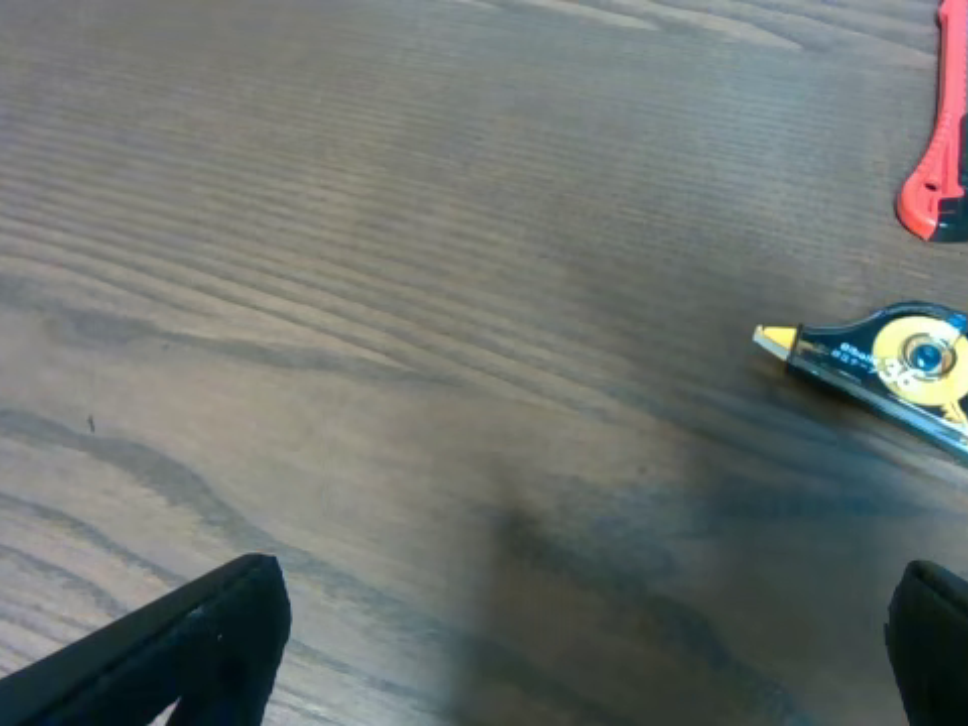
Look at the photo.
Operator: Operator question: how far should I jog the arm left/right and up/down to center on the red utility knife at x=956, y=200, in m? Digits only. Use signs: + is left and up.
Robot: (-0.138, 0.021)
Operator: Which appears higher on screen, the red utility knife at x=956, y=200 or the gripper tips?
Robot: the red utility knife at x=956, y=200
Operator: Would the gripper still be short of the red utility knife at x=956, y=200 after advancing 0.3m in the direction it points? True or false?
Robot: false
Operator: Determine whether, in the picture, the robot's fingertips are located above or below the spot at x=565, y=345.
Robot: below
